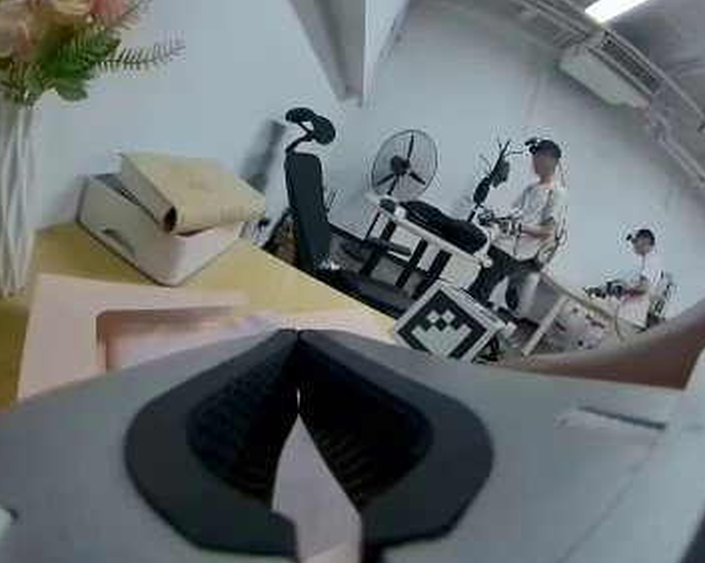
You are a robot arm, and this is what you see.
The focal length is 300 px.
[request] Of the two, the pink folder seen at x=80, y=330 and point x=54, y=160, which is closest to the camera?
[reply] the pink folder seen at x=80, y=330
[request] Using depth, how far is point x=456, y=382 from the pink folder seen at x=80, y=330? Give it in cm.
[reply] 28.3 centimeters
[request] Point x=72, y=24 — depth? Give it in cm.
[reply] 10.1 centimeters
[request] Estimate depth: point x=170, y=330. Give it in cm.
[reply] 33.1 centimeters
